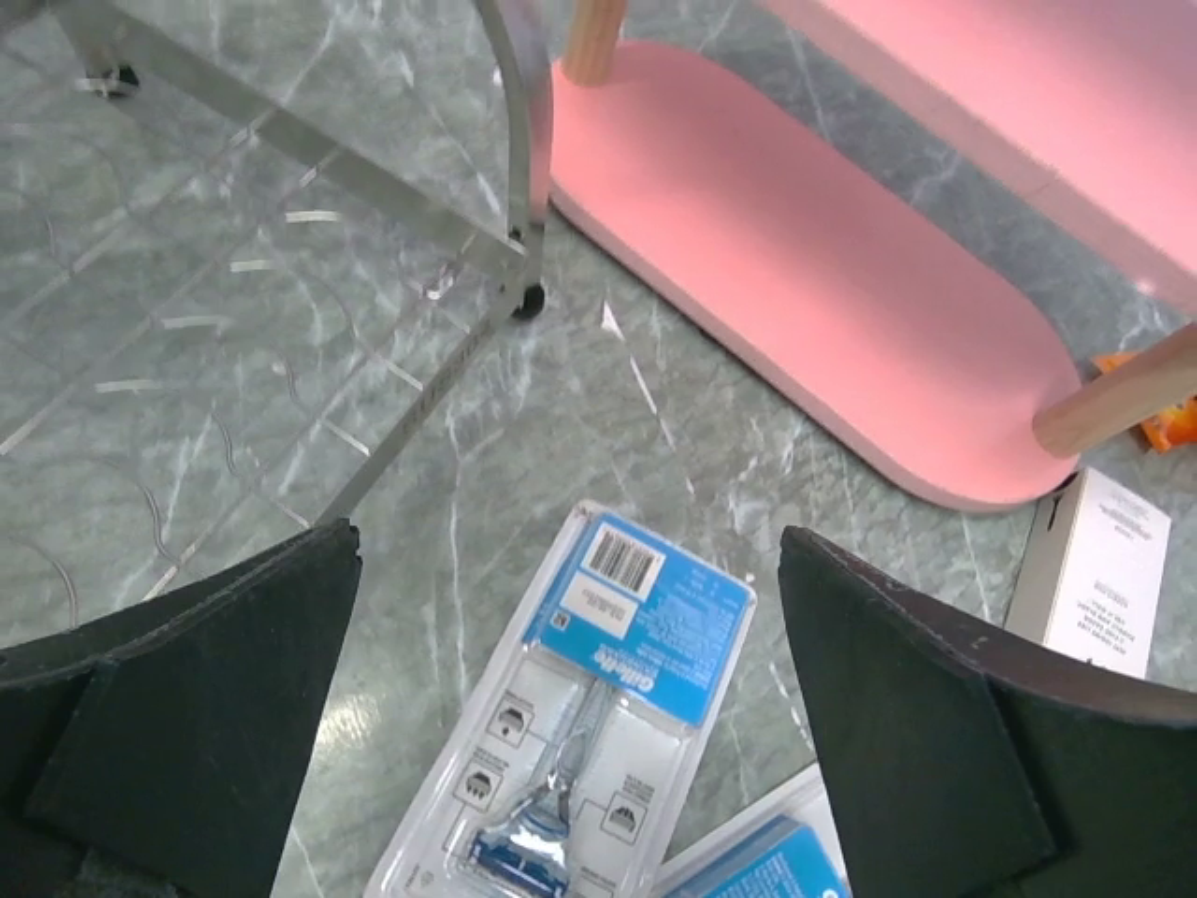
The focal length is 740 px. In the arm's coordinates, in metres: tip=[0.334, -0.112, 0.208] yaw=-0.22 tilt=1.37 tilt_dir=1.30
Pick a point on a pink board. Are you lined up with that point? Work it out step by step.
Pink board: pixel (805, 266)
Where the gripper would land if it went straight down: (479, 697)
Gap right in the image ≈ 0.169 m
Gap up in the image ≈ 0.250 m
Image right, in the arm's axes = (cos(yaw), sin(yaw)) = (cos(-0.22), sin(-0.22)) = (0.976, -0.218)
Image up, in the arm's axes = (-sin(yaw), cos(yaw)) = (0.218, 0.976)
Move = gap right × image right + gap up × image up = 0.169 × (0.976, -0.218) + 0.250 × (0.218, 0.976) = (0.219, 0.207) m
New position = tip + move = (0.334, -0.112) + (0.219, 0.207) = (0.553, 0.095) m
Length of the move = √(0.219² + 0.207²) = 0.301 m
Lined up (within 0.02 m)? 0.301 ≥ 0.02, so no
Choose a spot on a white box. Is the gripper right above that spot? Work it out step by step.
White box: pixel (1087, 593)
Where the gripper would land if it went straight down: (479, 697)
Gap right in the image ≈ 0.306 m
Gap up in the image ≈ 0.060 m
Image right, in the arm's axes = (cos(yaw), sin(yaw)) = (cos(-0.22), sin(-0.22)) = (0.976, -0.218)
Image up, in the arm's axes = (-sin(yaw), cos(yaw)) = (0.218, 0.976)
Move = gap right × image right + gap up × image up = 0.306 × (0.976, -0.218) + 0.060 × (0.218, 0.976) = (0.312, -0.008) m
New position = tip + move = (0.334, -0.112) + (0.312, -0.008) = (0.646, -0.120) m
Length of the move = √(0.312² + (-0.008)²) = 0.312 m
Lined up (within 0.02 m)? 0.312 ≥ 0.02, so no
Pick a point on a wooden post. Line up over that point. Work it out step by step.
Wooden post: pixel (1156, 378)
Where the gripper would land if it went straight down: (479, 697)
Gap right in the image ≈ 0.300 m
Gap up in the image ≈ 0.143 m
Image right, in the arm's axes = (cos(yaw), sin(yaw)) = (cos(-0.22), sin(-0.22)) = (0.976, -0.218)
Image up, in the arm's axes = (-sin(yaw), cos(yaw)) = (0.218, 0.976)
Move = gap right × image right + gap up × image up = 0.300 × (0.976, -0.218) + 0.143 × (0.218, 0.976) = (0.324, 0.074) m
New position = tip + move = (0.334, -0.112) + (0.324, 0.074) = (0.658, -0.038) m
Length of the move = √(0.324² + 0.074²) = 0.332 m
Already lined up (within 0.02 m)? 0.332 ≥ 0.02, so no
